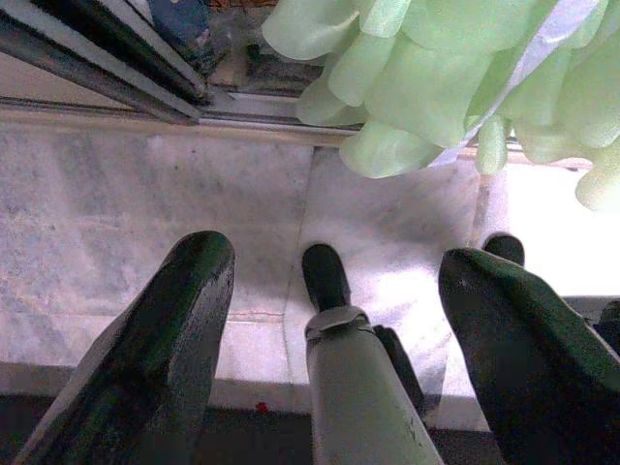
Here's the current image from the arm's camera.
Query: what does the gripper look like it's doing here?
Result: It seems to be held over a pale floor near some hanging pale green material, but the exact task isn't clear.
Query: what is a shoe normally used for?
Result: protecting the foot while walking
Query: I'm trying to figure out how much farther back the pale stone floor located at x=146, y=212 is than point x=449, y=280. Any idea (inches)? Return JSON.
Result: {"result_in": 21.8}
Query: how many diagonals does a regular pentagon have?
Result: A regular pentagon has five diagonals.
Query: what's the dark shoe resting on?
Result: The dark shoe is on the pale stone floor.
